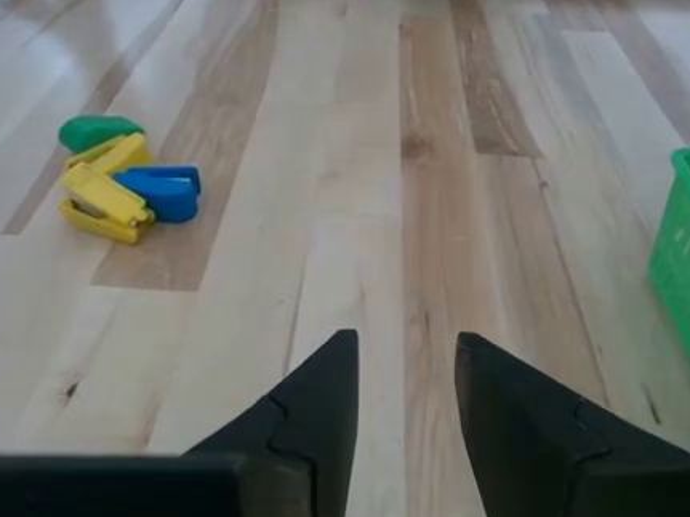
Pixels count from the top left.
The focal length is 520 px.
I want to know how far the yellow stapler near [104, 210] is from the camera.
23.0 centimeters

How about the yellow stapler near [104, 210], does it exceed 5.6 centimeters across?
No

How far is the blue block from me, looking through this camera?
24.1 centimeters

